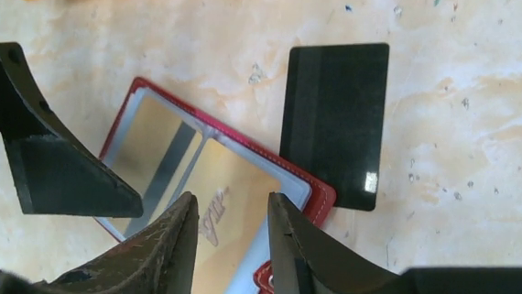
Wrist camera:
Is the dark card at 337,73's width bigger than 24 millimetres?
yep

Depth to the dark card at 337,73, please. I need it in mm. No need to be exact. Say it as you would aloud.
two hundred nine millimetres

